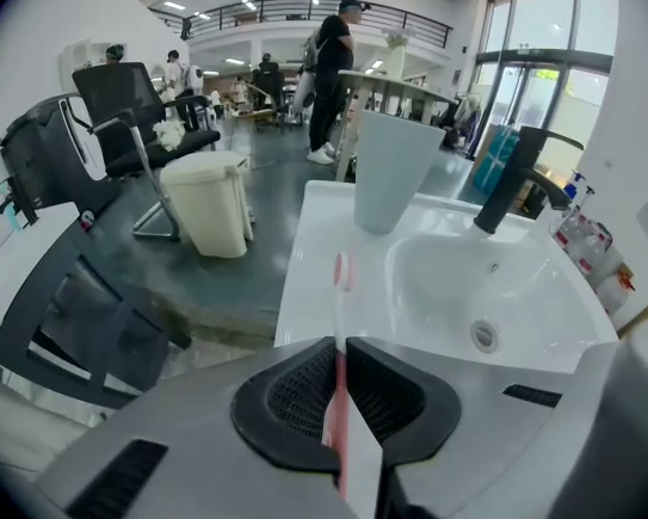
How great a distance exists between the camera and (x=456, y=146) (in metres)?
3.107

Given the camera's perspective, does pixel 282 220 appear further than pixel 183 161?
Yes

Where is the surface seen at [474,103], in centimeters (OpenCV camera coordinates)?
(307.6, -324.0, 223.3)

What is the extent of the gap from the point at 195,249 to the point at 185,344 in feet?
1.374

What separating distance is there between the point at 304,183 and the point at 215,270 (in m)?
0.912

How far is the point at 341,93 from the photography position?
48.65 inches

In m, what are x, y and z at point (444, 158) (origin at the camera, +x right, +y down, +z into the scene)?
(2.190, -1.854, 2.610)

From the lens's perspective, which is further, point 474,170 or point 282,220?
point 474,170

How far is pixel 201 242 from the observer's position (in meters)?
0.685

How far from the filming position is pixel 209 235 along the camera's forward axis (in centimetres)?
65.8

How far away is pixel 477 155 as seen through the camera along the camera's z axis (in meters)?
1.836

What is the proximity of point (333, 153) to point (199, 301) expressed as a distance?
179.8cm

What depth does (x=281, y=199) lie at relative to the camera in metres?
1.110

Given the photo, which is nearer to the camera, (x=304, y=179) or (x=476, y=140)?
(x=304, y=179)

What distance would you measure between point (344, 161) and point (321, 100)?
893mm

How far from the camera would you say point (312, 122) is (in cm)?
141.7

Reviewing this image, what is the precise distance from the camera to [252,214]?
0.907 meters
